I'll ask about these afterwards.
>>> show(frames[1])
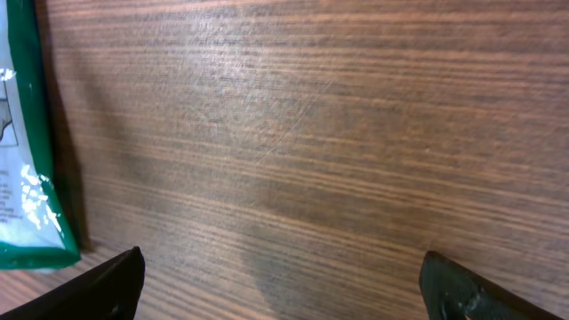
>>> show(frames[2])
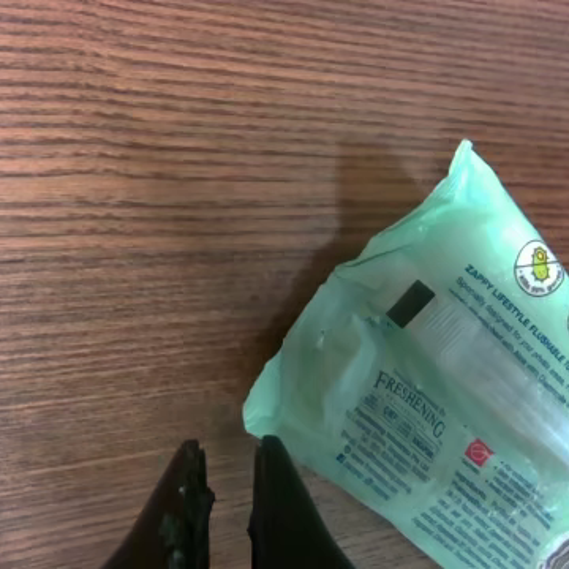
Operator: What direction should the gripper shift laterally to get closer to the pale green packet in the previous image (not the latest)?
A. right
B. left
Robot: B. left
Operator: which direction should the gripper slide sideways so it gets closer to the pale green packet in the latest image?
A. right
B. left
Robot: A. right
